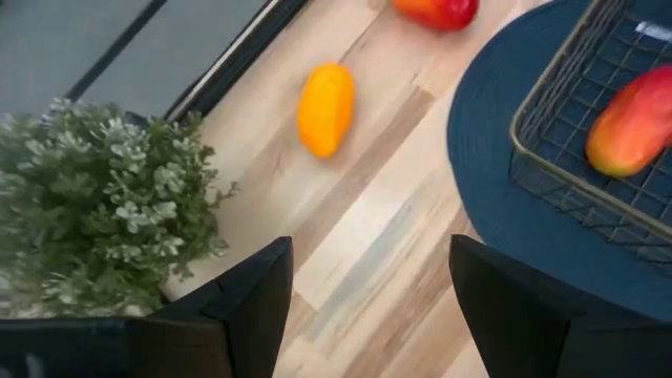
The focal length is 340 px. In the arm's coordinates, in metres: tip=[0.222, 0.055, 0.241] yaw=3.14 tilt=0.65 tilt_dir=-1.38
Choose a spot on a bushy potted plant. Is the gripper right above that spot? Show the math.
Bushy potted plant: pixel (108, 225)
Spot straight below the gripper: (385, 279)
Offset right in the image ~ -0.182 m
Offset up in the image ~ 0.031 m
Image right, in the arm's axes = (cos(yaw), sin(yaw)) = (cos(3.14), sin(3.14)) = (-1.000, 0.002)
Image up, in the arm's axes = (-sin(yaw), cos(yaw)) = (-0.002, -1.000)
Move = offset right * image right + offset up * image up = -0.182 * (-1.000, 0.002) + 0.031 * (-0.002, -1.000) = (0.182, -0.031) m
Target = tip + move = (0.222, 0.055) + (0.182, -0.031) = (0.404, 0.024) m
Length of the move = sqrt(0.182**2 + (-0.031)**2) = 0.185 m
Lined up (within 0.02 m)? 0.185 >= 0.02, so no
